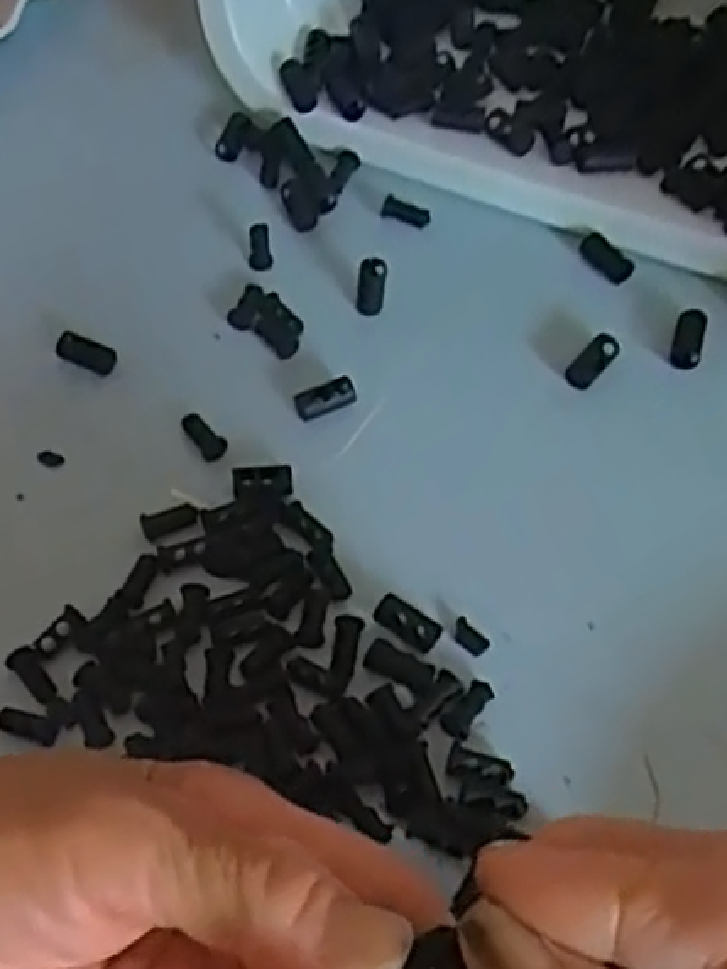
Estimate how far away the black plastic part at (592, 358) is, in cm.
34.0
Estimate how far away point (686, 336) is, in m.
0.340
